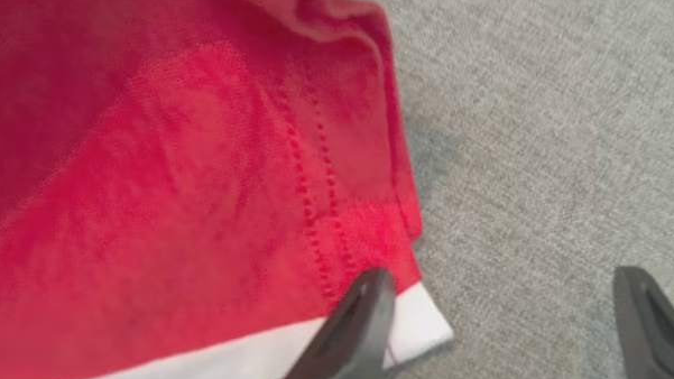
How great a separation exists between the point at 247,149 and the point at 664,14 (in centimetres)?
11.5

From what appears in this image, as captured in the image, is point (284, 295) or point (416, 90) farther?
point (416, 90)

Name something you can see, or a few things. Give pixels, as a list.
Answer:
- garment (45, 172)

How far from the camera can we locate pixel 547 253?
0.12 m

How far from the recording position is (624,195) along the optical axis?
0.12 m

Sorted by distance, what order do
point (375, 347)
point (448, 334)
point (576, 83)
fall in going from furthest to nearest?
1. point (576, 83)
2. point (448, 334)
3. point (375, 347)

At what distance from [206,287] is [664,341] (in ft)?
0.28

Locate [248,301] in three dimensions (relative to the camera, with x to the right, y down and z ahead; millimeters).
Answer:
(-17, 22, 115)

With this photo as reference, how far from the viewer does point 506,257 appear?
0.390 ft

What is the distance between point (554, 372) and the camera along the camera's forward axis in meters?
0.11

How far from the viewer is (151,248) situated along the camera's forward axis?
0.12 meters

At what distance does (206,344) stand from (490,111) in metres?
0.08

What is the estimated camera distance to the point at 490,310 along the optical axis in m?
0.12

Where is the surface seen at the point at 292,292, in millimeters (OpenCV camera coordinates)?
(-9, 21, 115)

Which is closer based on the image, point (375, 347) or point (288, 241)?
point (375, 347)

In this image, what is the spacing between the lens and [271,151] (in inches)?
4.72

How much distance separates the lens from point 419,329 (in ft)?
0.37
